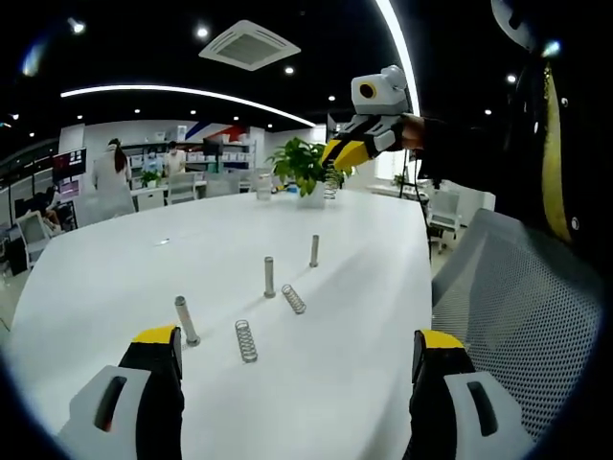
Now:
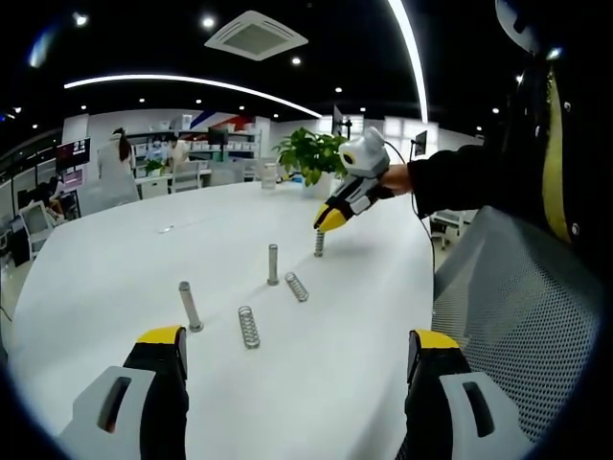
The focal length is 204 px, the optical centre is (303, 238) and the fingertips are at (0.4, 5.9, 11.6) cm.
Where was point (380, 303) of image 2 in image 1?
[378, 312]
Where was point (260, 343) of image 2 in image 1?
[257, 357]
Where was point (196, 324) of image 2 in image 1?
[193, 338]
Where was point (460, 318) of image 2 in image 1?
[461, 322]
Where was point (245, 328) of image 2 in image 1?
[242, 342]
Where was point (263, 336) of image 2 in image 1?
[260, 349]
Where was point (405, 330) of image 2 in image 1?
[408, 334]
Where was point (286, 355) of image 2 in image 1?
[284, 367]
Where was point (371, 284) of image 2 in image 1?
[369, 294]
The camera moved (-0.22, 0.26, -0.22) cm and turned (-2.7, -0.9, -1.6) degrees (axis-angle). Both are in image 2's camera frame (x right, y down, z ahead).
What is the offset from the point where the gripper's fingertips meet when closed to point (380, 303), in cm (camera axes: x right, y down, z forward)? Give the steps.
In image 1: (378, 312)
Lens distortion: small
With the camera's turn undone = (378, 312) rotated by (2.7, 0.9, 1.6) degrees = (378, 304)
Disparity in x = 378 - 380 = -2 px, too small to triangulate
Estimated depth ≈ 25.2 cm
Right of the camera ≈ 10.5 cm
Down from the camera ≈ 8.8 cm
Offset = (right, down, depth) - fingertips = (10.5, 8.8, 25.2) - (0.4, 5.9, 11.6) = (10.1, 2.9, 13.6) cm
Would the fingertips close on that exact spot? no
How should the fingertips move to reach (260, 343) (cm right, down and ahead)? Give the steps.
In image 1: (257, 357)
Lens distortion: too large to triangulate
Estimated depth ≈ 18.1 cm
Right of the camera ≈ -4.3 cm
Down from the camera ≈ 10.5 cm
Offset = (right, down, depth) - fingertips = (-4.3, 10.5, 18.1) - (0.4, 5.9, 11.6) = (-4.7, 4.6, 6.5) cm
Would the fingertips close on that exact spot? no
